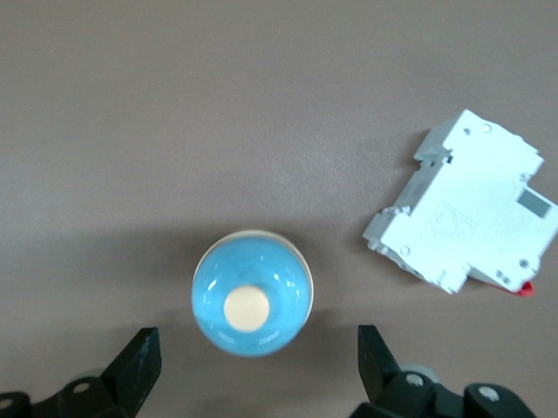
### Is the white circuit breaker within 5cm of the gripper fingertips along a straight line?
[A] No [B] Yes
A

### Vertically in the image, from the white circuit breaker to the bell: up or down?
[A] up [B] down
B

### Relative to the bell, tell me if the white circuit breaker is right or left in the image.
[A] left [B] right
B

